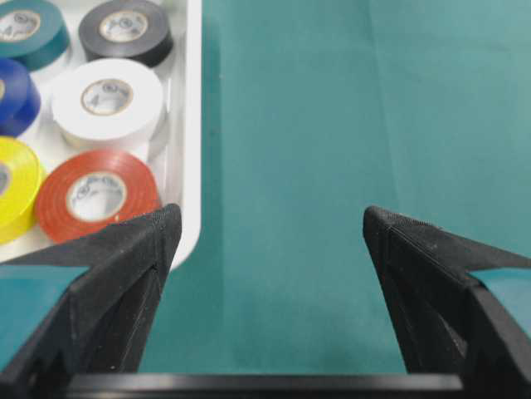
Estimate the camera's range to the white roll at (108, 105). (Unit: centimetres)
39 centimeters
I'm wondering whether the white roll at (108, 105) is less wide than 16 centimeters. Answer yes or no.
Yes
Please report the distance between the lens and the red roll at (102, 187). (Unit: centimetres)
35 centimeters
